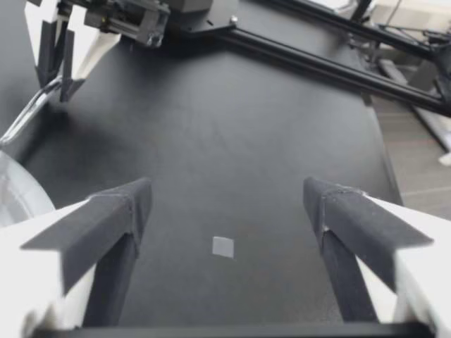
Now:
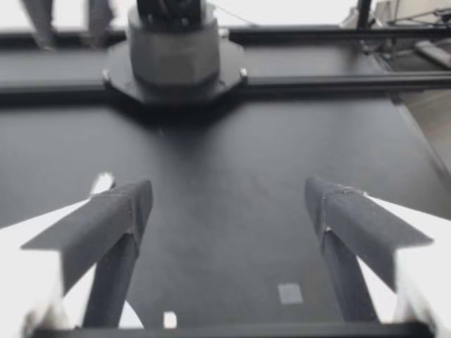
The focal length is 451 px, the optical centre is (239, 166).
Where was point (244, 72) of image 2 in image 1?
[235, 21]
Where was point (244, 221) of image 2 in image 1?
[195, 165]
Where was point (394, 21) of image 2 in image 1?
[385, 26]
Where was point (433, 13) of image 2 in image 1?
[422, 31]
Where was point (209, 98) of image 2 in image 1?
[192, 32]
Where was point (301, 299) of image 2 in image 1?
[232, 253]
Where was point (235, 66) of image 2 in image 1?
[227, 11]
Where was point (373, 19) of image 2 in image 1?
[368, 17]
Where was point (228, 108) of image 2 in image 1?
[207, 50]
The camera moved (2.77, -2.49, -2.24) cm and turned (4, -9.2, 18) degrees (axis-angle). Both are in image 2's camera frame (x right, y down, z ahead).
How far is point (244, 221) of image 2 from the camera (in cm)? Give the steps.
Match in image 1: (195, 165)
Lens distortion: small
Corrected for the turn = (195, 165) rotated by (-4, 9.2, -18) degrees = (273, 198)
Shift in x = 273 - 244 = 29 px
Pixels from centre = 273 - 239 = 34 px
Depth = (focal length · move right - pixels from centre · move ahead) / shift = (451 · 2.77 - 34 · (-2.24)) / 29 = (1249.27 - (-76.16)) / 29 = 1325.43 / 29 = 45.7 cm
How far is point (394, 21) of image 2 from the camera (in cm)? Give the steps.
Match in image 1: (385, 26)
Lens distortion: small
Corrected for the turn = (385, 26) rotated by (-4, 9.2, -18) degrees = (415, 2)
Shift in x = 415 - 394 = 21 px
Pixels from centre = 415 - 239 = 176 px
Depth = (focal length · move right - pixels from centre · move ahead) / shift = (451 · 2.77 - 176 · (-2.24)) / 21 = (1249.27 - (-394.24)) / 21 = 1643.51 / 21 = 78.3 cm
